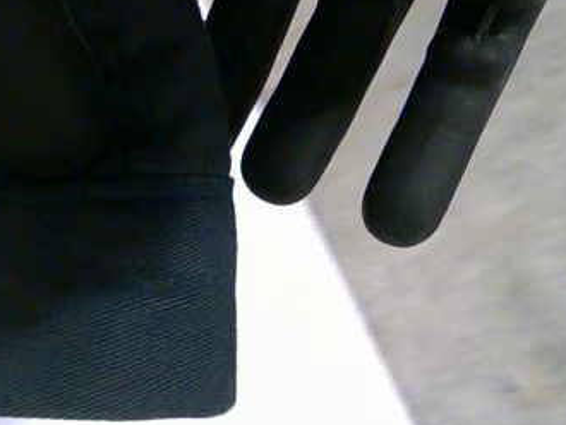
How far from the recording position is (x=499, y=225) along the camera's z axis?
0.668 m

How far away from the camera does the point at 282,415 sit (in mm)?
535

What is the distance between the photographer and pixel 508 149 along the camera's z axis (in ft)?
2.161

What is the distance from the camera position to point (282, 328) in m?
0.605

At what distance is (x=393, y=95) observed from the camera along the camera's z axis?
2.345 feet

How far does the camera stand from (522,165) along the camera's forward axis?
654 mm

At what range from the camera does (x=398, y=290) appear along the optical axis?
73.0 cm

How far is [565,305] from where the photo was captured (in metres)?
0.654

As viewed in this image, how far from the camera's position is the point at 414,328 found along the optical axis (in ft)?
2.401

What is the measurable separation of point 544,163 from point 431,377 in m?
0.249

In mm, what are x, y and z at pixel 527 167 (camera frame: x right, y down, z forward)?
(221, -41, 652)

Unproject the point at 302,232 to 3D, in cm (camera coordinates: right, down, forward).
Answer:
(1.9, 2.1, 71.7)

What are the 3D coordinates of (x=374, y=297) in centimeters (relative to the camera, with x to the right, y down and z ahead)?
(9.7, 9.2, 74.8)
